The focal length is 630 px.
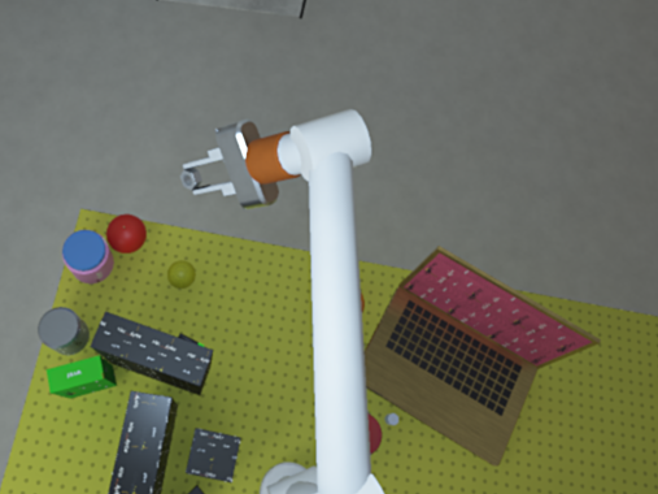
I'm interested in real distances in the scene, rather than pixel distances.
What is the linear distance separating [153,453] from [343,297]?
1.280 ft

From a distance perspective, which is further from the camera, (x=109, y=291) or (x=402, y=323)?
(x=402, y=323)

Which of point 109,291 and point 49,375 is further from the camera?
point 109,291

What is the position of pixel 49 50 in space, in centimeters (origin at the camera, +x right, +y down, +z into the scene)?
(-99.7, -70.2, 214.9)

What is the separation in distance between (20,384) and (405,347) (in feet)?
3.96

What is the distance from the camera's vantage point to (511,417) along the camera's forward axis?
1.32 metres

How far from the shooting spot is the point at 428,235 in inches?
87.65

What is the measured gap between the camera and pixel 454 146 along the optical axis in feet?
7.70

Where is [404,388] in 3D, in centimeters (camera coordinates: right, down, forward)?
(14.7, 27.7, 129.6)

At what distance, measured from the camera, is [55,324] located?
3.622ft

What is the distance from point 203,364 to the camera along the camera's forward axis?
98.5cm

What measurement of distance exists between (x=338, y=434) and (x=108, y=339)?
0.44 meters

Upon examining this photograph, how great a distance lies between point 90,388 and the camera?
1105 millimetres

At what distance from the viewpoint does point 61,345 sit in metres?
1.10

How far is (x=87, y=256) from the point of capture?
1148 mm

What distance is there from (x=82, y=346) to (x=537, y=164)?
5.882 feet
